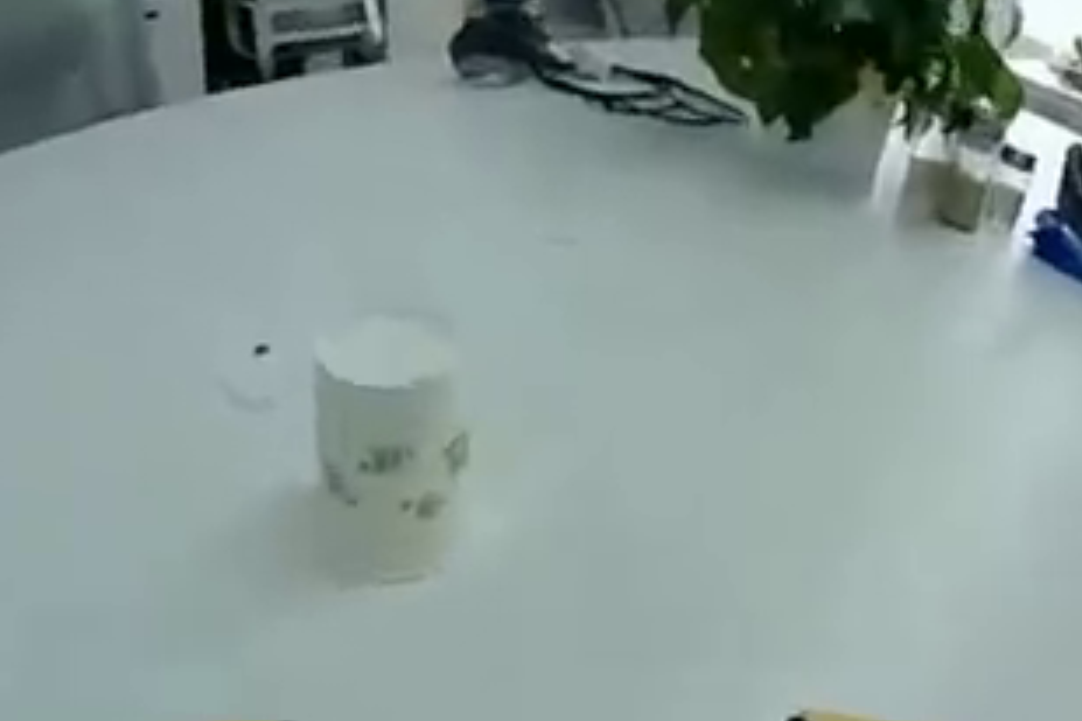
If the camera's far clipping plane were pulled steadily inward, which of the paper cup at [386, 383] or the potted plant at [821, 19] would get clipped first?
Answer:
the potted plant
If a zoomed-in crop is centered on the potted plant and I want it on the paper cup instead, which way do I slide the crop, left or right?
Answer:
left
If they were exactly equal in size, which would fill less of the frame: the potted plant or the paper cup?
Answer:
the potted plant
Seen from the reverse side of a transparent slide of this photo, which side of the paper cup is the potted plant on: right or left?
Answer:
left
